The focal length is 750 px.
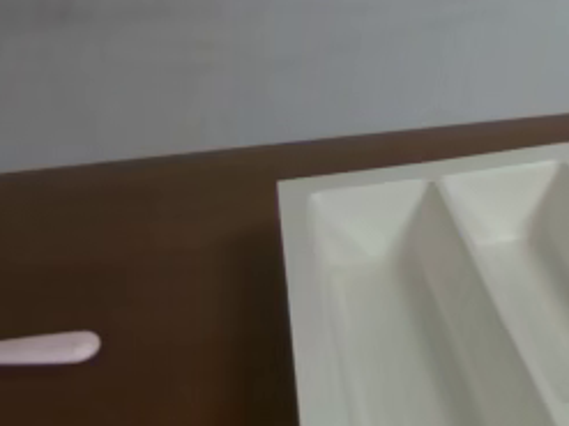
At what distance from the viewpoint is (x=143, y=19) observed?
0.583 metres

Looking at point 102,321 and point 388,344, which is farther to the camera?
point 102,321

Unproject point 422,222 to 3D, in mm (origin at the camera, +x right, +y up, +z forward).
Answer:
(81, -5, 432)

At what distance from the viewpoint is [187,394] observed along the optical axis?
0.375 meters

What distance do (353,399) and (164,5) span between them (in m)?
0.352

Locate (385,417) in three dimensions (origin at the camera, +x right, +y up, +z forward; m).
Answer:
(0.046, -0.094, 0.337)

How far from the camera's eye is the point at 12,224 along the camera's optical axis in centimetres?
56.5

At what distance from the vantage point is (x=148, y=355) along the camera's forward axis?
40.6 cm

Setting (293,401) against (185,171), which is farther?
(185,171)

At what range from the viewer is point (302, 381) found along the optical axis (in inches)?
11.55

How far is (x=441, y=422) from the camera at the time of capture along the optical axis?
32.8 centimetres

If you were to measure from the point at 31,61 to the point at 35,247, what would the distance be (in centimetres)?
15.4

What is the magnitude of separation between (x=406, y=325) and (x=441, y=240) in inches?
2.08

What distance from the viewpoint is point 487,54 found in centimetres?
59.0

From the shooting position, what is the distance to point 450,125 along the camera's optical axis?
0.617 metres

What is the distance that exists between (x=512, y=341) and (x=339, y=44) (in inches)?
13.78

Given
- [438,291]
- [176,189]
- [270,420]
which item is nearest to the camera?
[270,420]

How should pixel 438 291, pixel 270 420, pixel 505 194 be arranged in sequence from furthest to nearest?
pixel 505 194
pixel 438 291
pixel 270 420

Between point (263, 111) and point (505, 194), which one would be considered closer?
point (505, 194)

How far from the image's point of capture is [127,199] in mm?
574

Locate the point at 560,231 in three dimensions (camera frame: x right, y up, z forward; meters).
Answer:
(0.162, -0.011, 0.419)

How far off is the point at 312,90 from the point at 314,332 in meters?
0.322
